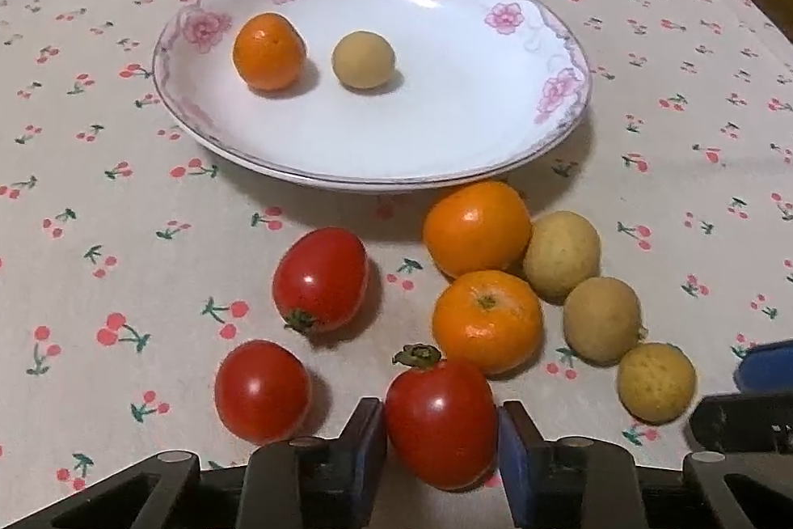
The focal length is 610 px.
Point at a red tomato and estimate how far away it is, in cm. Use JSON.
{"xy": [440, 410], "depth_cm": 14.3}
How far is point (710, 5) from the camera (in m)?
0.385
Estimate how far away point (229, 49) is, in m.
0.258
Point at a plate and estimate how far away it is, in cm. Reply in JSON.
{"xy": [489, 86], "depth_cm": 27.4}
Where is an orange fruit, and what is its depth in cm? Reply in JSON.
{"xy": [489, 311], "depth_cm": 18.2}
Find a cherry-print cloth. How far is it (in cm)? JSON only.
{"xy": [35, 272], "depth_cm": 18.5}
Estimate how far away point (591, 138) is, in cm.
27.2
